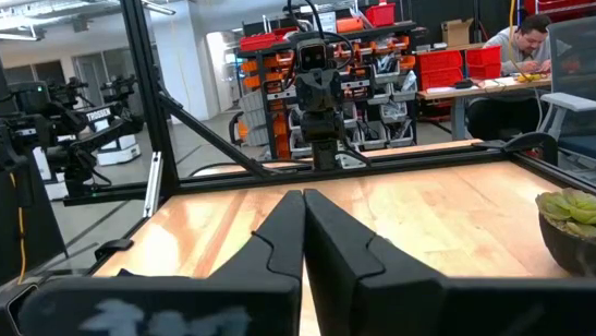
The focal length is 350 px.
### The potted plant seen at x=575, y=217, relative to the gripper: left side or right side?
right

